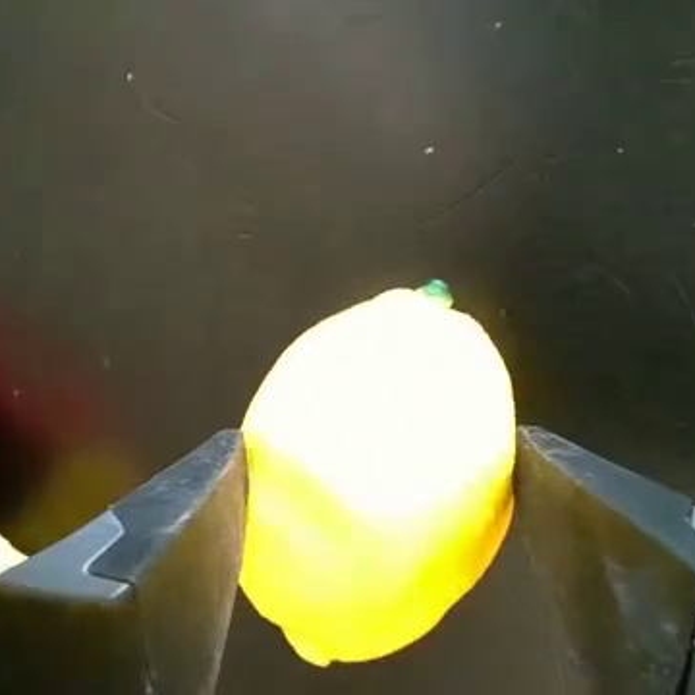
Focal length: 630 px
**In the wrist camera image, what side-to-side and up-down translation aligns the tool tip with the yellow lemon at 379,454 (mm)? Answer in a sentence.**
Move 3 millimetres to the left and 6 millimetres up.

